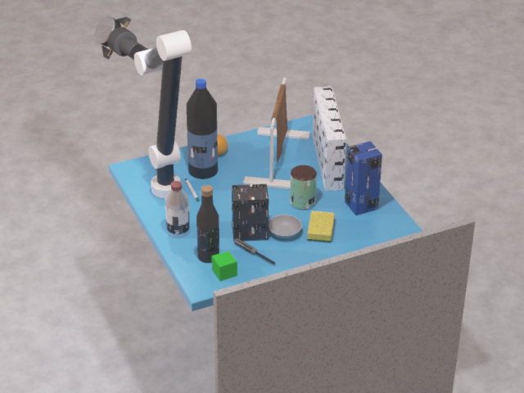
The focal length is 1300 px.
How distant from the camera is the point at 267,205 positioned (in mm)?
3529

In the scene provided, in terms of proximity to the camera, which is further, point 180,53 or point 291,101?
point 291,101

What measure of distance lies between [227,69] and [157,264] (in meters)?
1.29

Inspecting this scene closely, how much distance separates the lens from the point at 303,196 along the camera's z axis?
12.075 feet

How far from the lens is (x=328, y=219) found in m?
3.63

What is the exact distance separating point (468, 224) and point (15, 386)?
5.039ft

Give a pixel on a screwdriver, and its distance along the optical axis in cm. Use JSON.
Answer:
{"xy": [250, 249], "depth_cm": 354.8}

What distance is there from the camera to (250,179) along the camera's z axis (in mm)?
3806

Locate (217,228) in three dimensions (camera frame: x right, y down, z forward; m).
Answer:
(-0.119, 0.086, 3.469)

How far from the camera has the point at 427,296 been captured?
3458 millimetres

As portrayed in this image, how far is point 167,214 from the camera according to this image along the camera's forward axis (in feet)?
11.72

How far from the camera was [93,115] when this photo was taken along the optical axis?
17.095ft

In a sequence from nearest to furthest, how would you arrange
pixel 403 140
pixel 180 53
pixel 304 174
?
pixel 180 53
pixel 304 174
pixel 403 140

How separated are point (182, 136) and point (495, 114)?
49.74 inches

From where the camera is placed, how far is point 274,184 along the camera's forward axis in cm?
378.8

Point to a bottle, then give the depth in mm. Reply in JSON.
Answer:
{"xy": [202, 133], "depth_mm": 3728}

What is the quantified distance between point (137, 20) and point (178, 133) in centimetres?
91.7

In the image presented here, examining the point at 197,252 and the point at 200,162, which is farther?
the point at 200,162

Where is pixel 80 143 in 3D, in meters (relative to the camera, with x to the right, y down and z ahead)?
(-0.704, -0.205, 5.055)
